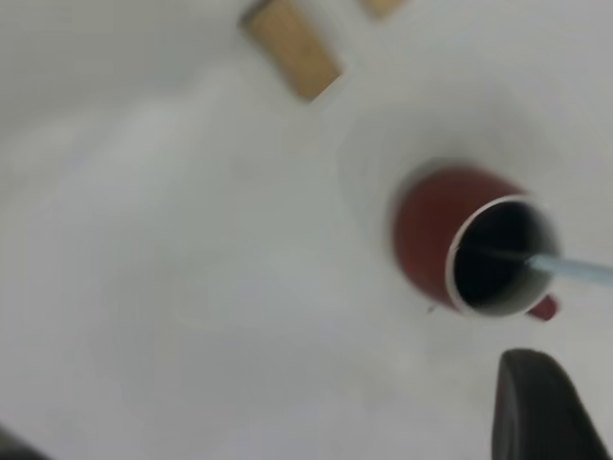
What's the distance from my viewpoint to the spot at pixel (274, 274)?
0.537 m.
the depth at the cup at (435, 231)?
0.487 m.
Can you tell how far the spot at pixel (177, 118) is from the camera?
0.493 m.
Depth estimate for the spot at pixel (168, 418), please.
0.538 m.
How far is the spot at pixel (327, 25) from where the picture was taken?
0.505 m.
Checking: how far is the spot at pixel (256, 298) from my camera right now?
0.537 m.
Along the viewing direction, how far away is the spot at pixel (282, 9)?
0.472 m.
